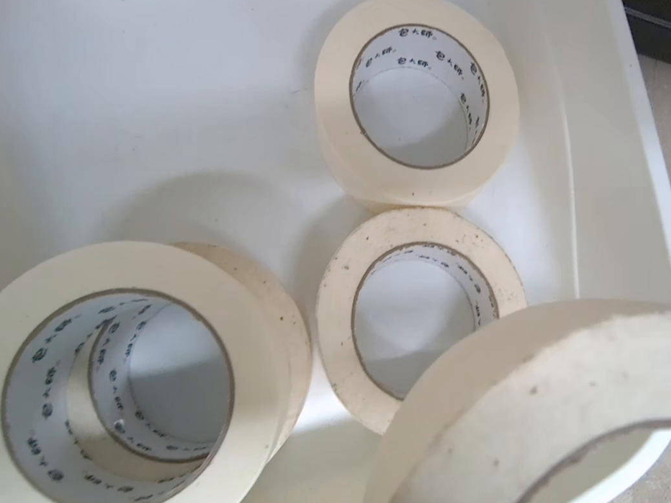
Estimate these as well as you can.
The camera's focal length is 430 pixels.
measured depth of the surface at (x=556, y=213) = 25.0 centimeters
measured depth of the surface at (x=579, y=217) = 23.4 centimeters
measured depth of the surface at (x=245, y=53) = 29.1 centimeters
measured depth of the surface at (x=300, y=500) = 23.1 centimeters
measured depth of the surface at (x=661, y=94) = 29.4 centimeters
